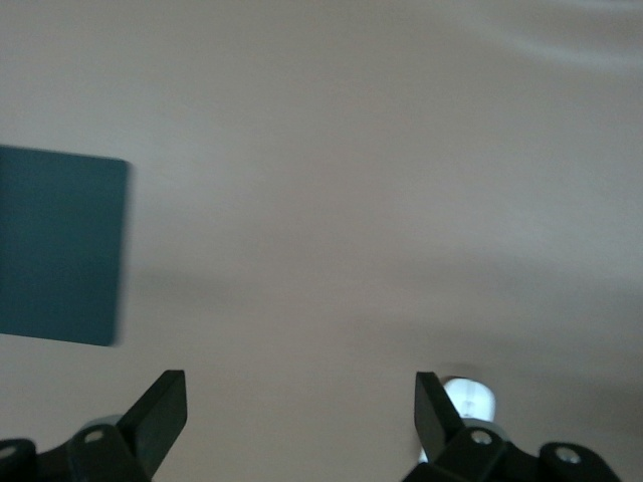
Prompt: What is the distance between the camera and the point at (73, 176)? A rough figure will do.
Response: Approx. 42 cm

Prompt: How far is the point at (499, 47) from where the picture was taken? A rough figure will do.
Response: Approx. 40 cm

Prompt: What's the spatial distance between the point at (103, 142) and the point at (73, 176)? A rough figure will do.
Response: Approx. 5 cm

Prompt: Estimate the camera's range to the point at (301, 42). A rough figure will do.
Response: Approx. 41 cm

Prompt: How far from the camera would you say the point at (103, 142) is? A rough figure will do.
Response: Approx. 42 cm

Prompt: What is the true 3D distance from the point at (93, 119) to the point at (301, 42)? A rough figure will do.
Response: Approx. 24 cm

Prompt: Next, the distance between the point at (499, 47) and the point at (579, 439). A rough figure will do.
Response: Approx. 44 cm

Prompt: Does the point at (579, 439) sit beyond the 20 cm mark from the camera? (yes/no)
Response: Yes

